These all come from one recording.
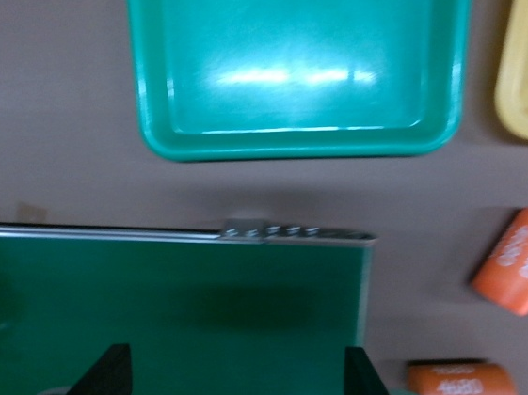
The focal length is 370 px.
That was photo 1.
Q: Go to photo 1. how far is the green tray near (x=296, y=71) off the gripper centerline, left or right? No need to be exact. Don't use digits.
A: Right: four centimetres
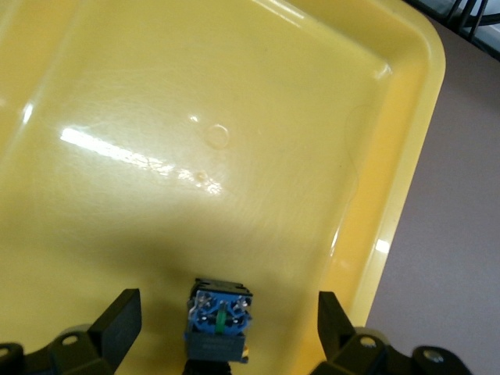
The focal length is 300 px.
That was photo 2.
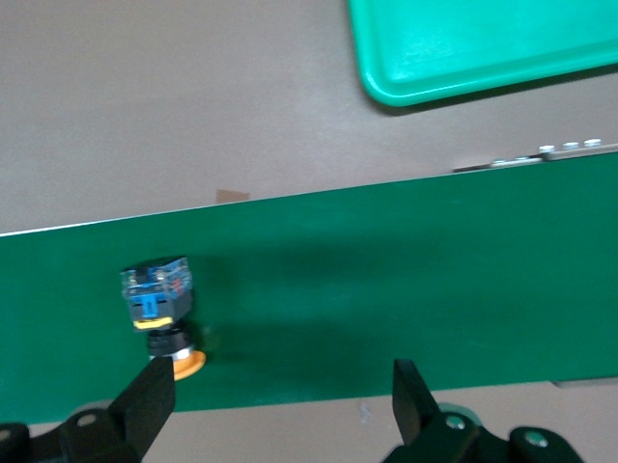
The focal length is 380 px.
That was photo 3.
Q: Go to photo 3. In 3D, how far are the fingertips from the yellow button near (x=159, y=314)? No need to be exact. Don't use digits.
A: Ten centimetres
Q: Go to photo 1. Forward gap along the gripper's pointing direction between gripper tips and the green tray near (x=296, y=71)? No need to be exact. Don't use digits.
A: Fifteen centimetres
